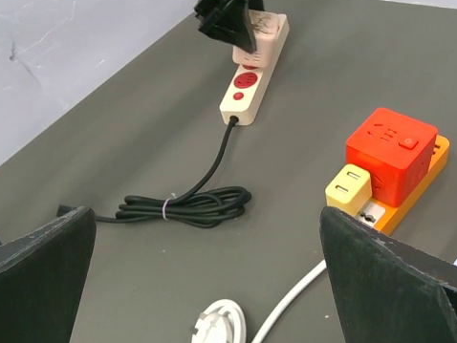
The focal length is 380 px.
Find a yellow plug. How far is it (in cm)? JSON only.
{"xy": [349, 190], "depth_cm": 33.4}
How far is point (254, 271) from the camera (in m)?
0.391
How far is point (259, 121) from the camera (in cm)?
53.7
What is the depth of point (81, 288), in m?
0.133
